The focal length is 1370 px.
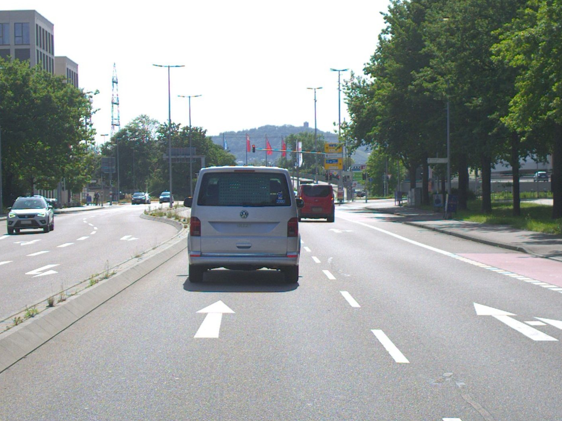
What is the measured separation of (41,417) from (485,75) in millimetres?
54280

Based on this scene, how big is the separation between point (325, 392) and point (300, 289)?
11.4 meters

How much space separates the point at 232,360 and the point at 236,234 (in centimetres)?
888

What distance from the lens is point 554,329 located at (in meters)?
15.9

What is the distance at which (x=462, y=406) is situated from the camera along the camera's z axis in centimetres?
1011

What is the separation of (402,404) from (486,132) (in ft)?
199

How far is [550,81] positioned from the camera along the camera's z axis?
4730 cm

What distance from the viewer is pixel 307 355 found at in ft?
42.9

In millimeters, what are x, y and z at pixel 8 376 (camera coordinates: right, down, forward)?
(-2204, 1339, 11076)

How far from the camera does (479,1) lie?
64.9 m

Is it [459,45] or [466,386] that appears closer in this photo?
[466,386]

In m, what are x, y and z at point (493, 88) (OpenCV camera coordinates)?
(9.56, -5.47, 61.85)

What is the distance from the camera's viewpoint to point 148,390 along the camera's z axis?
10.6 m

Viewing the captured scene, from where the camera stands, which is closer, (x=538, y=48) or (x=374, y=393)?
(x=374, y=393)

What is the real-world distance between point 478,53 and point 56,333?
50.0 m

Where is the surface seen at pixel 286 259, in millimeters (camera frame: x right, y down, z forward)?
(87, 763, 21661)

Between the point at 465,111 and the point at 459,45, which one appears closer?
the point at 459,45

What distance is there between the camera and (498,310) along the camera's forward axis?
1846 cm

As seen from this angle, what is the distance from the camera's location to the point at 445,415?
31.4ft

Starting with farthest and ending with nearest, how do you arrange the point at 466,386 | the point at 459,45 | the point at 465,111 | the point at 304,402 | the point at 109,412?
the point at 465,111
the point at 459,45
the point at 466,386
the point at 304,402
the point at 109,412

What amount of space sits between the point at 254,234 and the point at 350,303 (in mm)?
2825

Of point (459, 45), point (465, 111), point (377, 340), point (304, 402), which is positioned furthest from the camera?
point (465, 111)

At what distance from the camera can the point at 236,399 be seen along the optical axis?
10.2 meters
